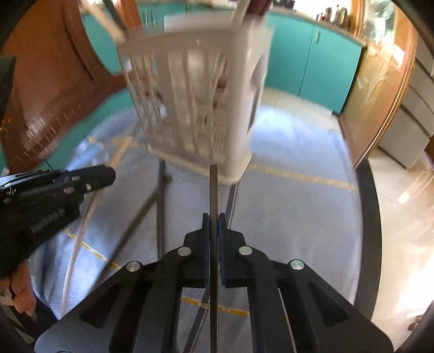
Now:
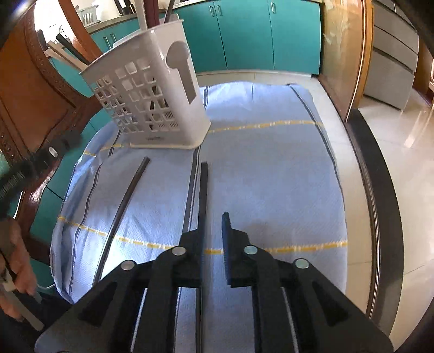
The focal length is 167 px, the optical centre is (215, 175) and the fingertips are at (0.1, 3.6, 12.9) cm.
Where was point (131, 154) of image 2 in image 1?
[148, 161]
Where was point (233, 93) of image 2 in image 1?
[278, 126]
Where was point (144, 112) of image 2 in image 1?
[186, 120]
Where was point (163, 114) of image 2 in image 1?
[213, 133]
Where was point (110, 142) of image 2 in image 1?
[123, 136]
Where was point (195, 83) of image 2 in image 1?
[257, 106]
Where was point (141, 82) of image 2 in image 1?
[202, 85]
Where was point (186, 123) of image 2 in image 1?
[237, 153]
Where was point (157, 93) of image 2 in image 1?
[217, 105]
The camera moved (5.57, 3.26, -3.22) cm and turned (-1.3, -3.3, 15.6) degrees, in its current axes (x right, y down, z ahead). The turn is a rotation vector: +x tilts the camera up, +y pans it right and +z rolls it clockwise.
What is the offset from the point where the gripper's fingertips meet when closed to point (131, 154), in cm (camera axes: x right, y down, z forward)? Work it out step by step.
Same point in image 1: (148, 161)
Lens distortion: too large to triangulate
Depth by eye ≈ 23.7 cm
Right of the camera ≈ -13.1 cm
Down from the camera ≈ -3.2 cm
From the fingertips = (right, down, depth) − fingertips = (-13.1, -3.2, 23.7) − (0.1, 3.6, 12.9) = (-13.2, -6.8, 10.8) cm
If I closed now, would that point be between the fingertips? no
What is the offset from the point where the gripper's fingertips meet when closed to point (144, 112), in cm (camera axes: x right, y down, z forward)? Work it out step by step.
Same point in image 1: (186, 120)
Lens distortion: too large to triangulate
Depth by eye ≈ 17.9 cm
Right of the camera ≈ -8.6 cm
Down from the camera ≈ -7.6 cm
From the fingertips = (right, down, depth) − fingertips = (-8.6, -7.6, 17.9) − (0.1, 3.6, 12.9) = (-8.7, -11.2, 5.0) cm
If I closed now, would that point be between the fingertips? no
